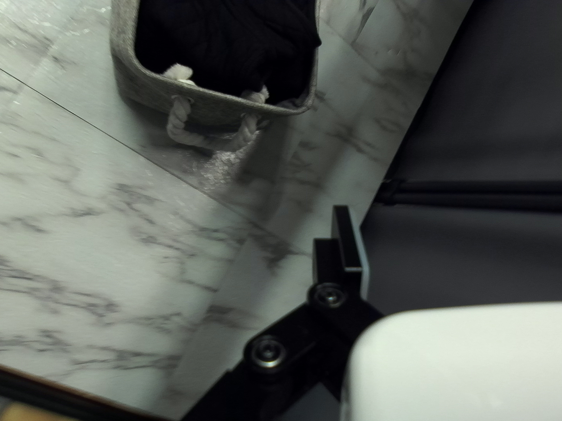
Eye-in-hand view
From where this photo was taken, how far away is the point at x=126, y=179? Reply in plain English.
The camera sees the point at x=126, y=179 at a depth of 49.9 cm.
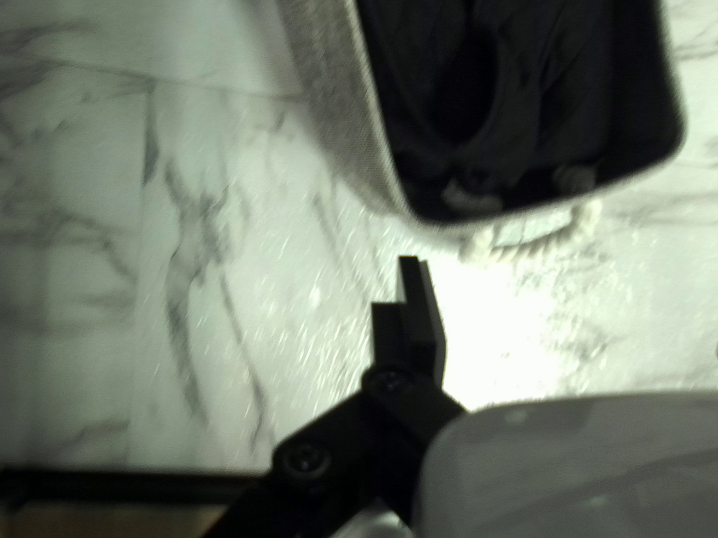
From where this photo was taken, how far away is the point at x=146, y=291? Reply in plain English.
The camera sees the point at x=146, y=291 at a depth of 40.8 cm.
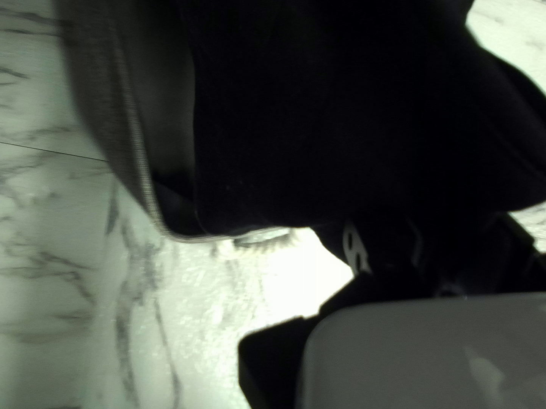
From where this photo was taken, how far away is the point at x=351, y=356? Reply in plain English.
The camera sees the point at x=351, y=356 at a depth of 6.8 cm.
